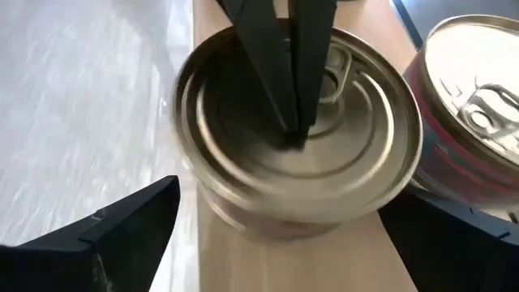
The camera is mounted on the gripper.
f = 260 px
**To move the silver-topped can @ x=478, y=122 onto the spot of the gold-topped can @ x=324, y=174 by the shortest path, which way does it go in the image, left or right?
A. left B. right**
A.

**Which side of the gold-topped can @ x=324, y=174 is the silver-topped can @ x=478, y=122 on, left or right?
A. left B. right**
B.

